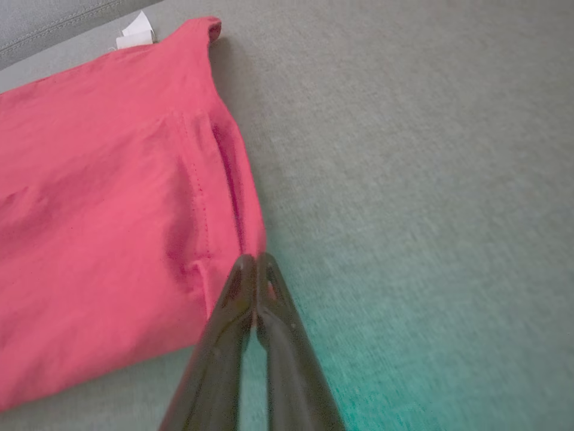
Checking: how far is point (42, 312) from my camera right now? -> 0.110 metres.
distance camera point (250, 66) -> 0.194 metres.
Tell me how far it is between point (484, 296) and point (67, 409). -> 0.171 metres.
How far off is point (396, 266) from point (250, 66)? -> 0.151 metres.
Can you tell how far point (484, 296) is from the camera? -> 0.119 metres.
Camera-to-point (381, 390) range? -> 0.107 metres.
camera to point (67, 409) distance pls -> 0.102 metres.
